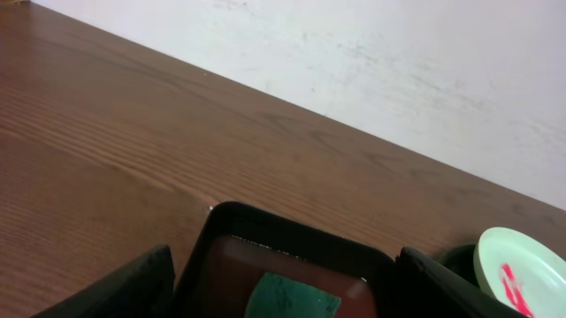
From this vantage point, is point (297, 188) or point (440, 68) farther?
point (440, 68)

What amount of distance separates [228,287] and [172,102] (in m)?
0.304

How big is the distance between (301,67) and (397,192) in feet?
0.942

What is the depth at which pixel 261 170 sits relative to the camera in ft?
1.258

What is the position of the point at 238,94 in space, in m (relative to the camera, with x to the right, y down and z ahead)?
(-0.088, -0.120, 0.535)

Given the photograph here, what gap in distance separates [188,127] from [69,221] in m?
0.195

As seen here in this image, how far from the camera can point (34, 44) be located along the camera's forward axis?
1.418 ft

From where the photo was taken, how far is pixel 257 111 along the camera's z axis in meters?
0.511

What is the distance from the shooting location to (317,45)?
1.719 ft

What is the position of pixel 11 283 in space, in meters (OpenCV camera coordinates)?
(-0.186, 0.084, 0.194)

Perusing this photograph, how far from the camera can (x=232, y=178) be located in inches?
13.80

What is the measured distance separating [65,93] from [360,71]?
468mm

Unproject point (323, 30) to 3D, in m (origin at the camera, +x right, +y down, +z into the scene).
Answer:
(0.067, -0.229, 0.509)

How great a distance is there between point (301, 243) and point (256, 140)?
0.655 feet

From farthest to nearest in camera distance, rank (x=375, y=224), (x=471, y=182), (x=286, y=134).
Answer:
(x=471, y=182)
(x=286, y=134)
(x=375, y=224)

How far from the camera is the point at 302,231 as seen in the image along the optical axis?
0.273m

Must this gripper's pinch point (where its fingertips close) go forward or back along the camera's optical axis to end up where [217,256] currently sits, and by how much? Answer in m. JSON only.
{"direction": "forward", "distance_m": 0.165}

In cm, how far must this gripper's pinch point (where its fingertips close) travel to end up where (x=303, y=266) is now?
20.4

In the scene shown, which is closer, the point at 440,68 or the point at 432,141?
the point at 440,68

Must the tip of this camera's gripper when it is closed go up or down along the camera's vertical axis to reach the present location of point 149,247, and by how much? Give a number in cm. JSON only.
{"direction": "down", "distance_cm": 4.3}

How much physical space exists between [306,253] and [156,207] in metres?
0.155

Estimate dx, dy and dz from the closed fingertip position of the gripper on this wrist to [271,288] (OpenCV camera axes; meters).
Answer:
(-0.011, 0.072, 0.139)

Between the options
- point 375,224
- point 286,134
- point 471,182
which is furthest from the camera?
point 471,182

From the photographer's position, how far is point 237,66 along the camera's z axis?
559mm

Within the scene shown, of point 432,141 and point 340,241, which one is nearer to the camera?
point 340,241

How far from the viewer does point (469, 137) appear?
60.0 cm

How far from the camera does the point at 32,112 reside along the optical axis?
12.65 inches
